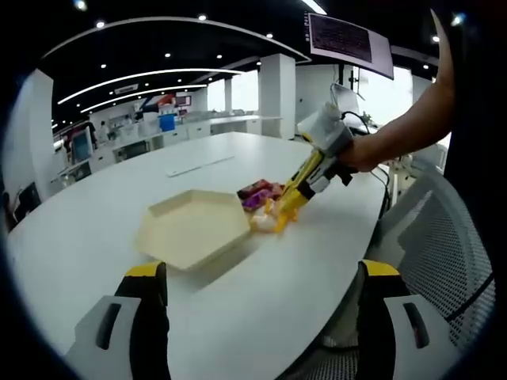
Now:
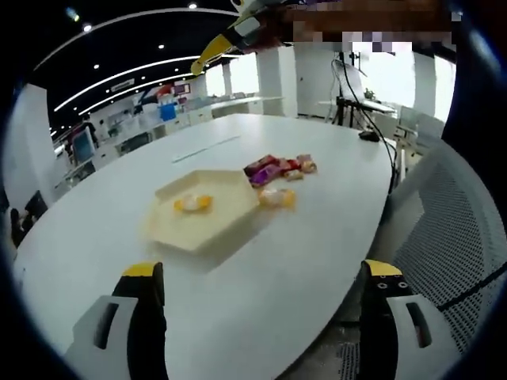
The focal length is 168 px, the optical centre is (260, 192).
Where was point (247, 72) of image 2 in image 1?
[248, 89]
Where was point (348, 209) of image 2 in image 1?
[337, 237]
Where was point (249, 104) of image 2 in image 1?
[248, 122]
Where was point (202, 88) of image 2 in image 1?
[203, 101]
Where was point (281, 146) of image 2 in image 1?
[275, 169]
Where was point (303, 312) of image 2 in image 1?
[288, 333]
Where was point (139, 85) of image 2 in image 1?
[142, 92]
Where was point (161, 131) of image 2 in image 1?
[158, 142]
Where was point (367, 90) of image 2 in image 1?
[364, 114]
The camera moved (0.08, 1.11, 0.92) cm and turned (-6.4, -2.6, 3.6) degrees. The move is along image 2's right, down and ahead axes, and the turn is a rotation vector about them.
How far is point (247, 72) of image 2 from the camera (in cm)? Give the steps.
In image 1: (248, 89)
Lens distortion: too large to triangulate
Estimated depth ≈ 448.7 cm
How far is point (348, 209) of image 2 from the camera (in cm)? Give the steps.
In image 1: (337, 237)
Lens distortion: too large to triangulate
Estimated depth ≈ 26.5 cm
